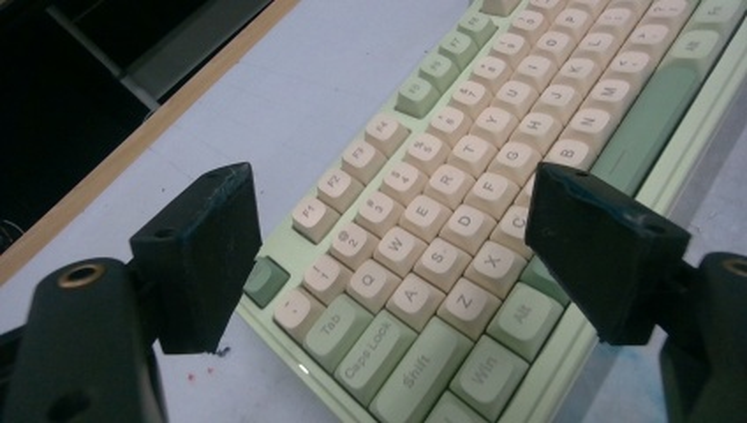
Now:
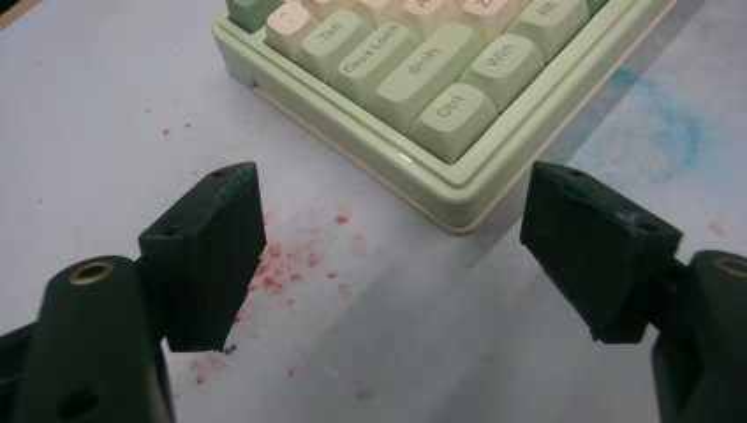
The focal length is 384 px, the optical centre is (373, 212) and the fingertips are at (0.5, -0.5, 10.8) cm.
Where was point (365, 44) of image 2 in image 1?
[362, 342]
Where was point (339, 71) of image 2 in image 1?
[341, 375]
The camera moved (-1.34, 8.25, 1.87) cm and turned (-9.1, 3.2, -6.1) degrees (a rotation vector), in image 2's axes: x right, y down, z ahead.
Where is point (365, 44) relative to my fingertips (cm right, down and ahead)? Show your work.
Same point in image 1: (362, 342)
Lens distortion: small
With the camera's turn undone = (362, 342) rotated by (9.1, -3.2, 6.1) degrees = (331, 275)
Disparity in y = 275 - 44 = 231 px
Pixels from centre = 275 - 212 = 63 px
Depth = (focal length × move down - pixels from centre × move ahead) / disparity = (384 × 8.25 - 63 × 1.87) / 231 = (3168 - 117.81) / 231 = 3050.19 / 231 = 13.2 cm
Right of the camera = (x - centre x) × depth / focal length = (365 - 373) × 13.2 / 384 = -0.3 cm
Down from the camera = (y - centre y) × depth / focal length = (44 - 212) × 13.2 / 384 = -5.8 cm
Offset = (right, down, depth) - fingertips = (-0.3, -5.8, 13.2) - (0.5, -0.5, 10.8) = (-0.8, -5.3, 2.4) cm
Is that point where the fingertips would close? no
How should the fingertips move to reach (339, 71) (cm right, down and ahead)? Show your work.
Same point in image 1: (341, 375)
Lens distortion: small
With the camera's turn undone = (341, 375) rotated by (9.1, -3.2, 6.1) degrees = (308, 303)
Disparity in y = 303 - 71 = 232 px
Pixels from centre = 303 - 212 = 91 px
Depth = (focal length × move down - pixels from centre × move ahead) / disparity = (384 × 8.25 - 91 × 1.87) / 232 = (3168 - 170.17) / 232 = 2997.83 / 232 = 12.9 cm
Right of the camera = (x - centre x) × depth / focal length = (339 - 373) × 12.9 / 384 = -1.1 cm
Down from the camera = (y - centre y) × depth / focal length = (71 - 212) × 12.9 / 384 = -4.7 cm
Offset = (right, down, depth) - fingertips = (-1.1, -4.7, 12.9) - (0.5, -0.5, 10.8) = (-1.6, -4.2, 2.1) cm
Is that point where the fingertips would close? no
